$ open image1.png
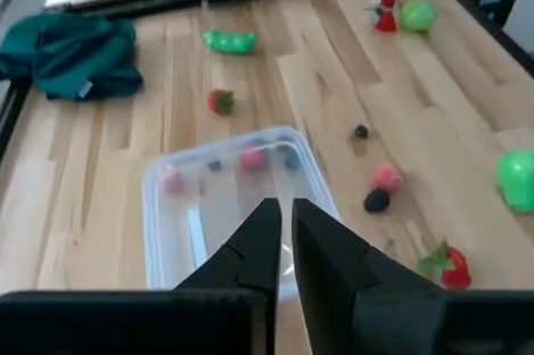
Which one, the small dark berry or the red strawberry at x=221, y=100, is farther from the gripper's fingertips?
The red strawberry
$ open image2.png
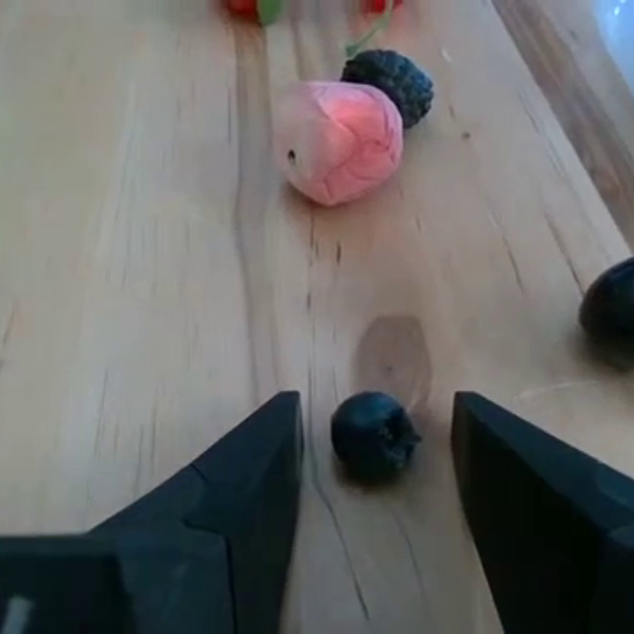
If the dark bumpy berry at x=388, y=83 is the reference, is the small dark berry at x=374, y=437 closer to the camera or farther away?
Closer
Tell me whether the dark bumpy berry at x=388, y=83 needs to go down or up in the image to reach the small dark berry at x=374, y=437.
Down
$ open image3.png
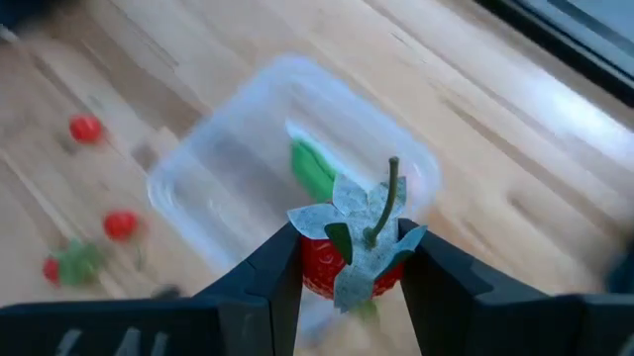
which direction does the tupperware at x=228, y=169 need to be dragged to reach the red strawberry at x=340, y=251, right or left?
Right
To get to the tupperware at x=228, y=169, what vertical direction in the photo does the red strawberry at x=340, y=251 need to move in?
Up
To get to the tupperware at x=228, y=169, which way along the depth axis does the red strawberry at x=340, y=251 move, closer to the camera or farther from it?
Farther
